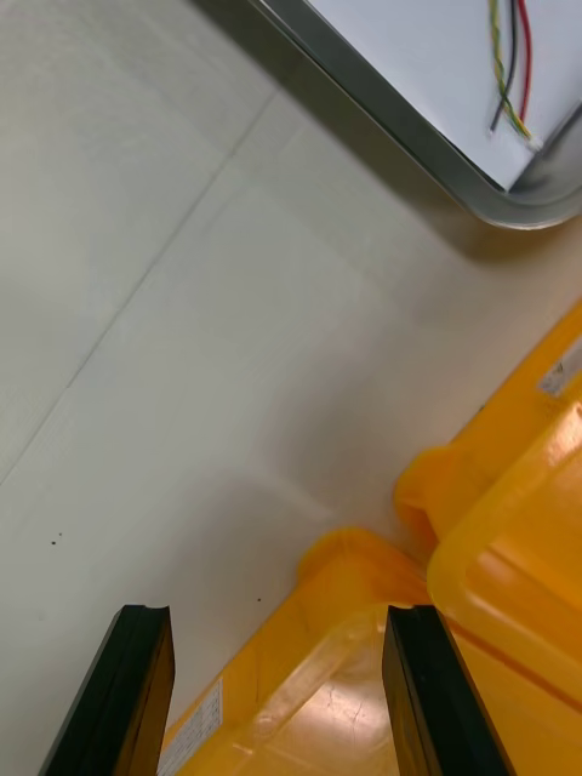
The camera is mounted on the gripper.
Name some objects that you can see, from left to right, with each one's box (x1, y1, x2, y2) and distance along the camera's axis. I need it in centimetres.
white paper sheet: [158, 677, 223, 776]; 24.2 cm
yellow plastic bin: [159, 529, 582, 776]; 18.9 cm
metal tray: [251, 0, 582, 229]; 19.5 cm
white paper sheet: [310, 0, 582, 188]; 19.2 cm
yellow plastic bin: [394, 303, 582, 553]; 21.8 cm
yellow plastic bin: [428, 403, 582, 708]; 25.2 cm

